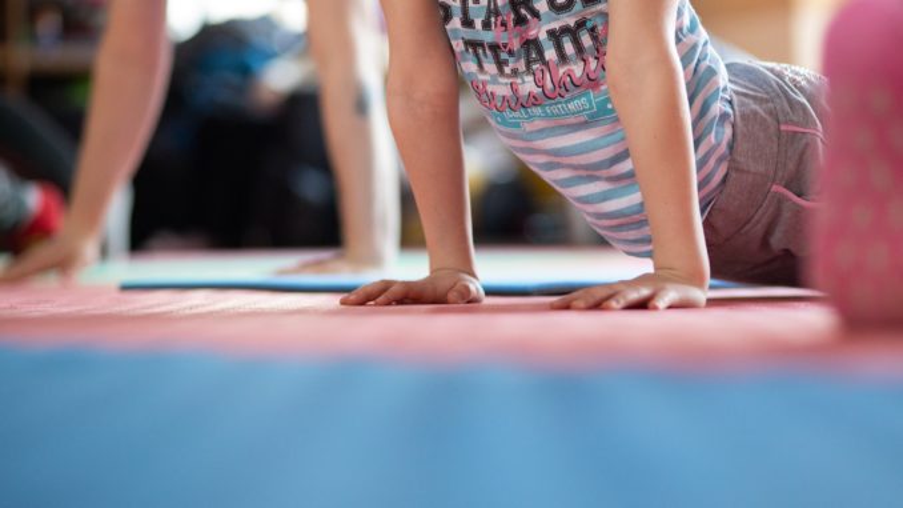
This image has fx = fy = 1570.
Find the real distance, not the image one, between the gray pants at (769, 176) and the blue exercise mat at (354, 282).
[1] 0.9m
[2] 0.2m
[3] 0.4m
[3] 0.4m

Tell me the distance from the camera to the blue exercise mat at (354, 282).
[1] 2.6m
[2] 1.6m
[2] 1.6m

